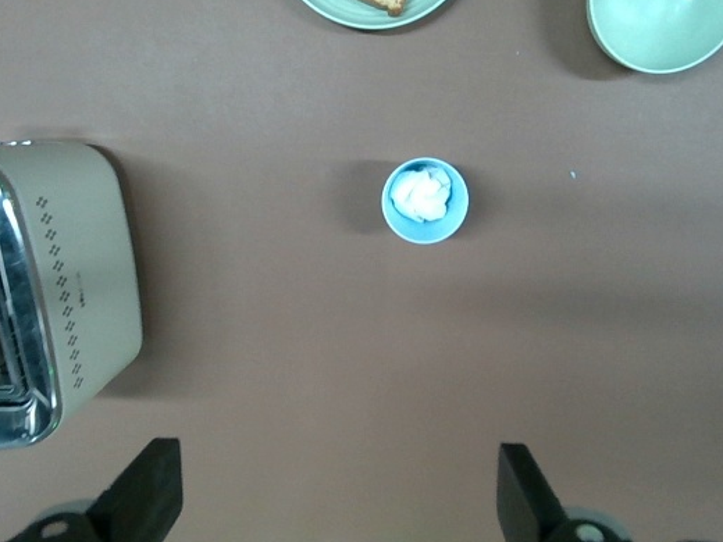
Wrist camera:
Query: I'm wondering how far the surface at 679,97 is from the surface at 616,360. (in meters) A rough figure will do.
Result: 0.28
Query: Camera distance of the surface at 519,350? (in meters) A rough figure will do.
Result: 0.60
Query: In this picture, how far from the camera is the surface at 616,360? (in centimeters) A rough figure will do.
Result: 59
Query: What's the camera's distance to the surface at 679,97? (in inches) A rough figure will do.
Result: 21
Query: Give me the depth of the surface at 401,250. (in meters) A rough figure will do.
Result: 0.58
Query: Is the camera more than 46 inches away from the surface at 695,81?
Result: no
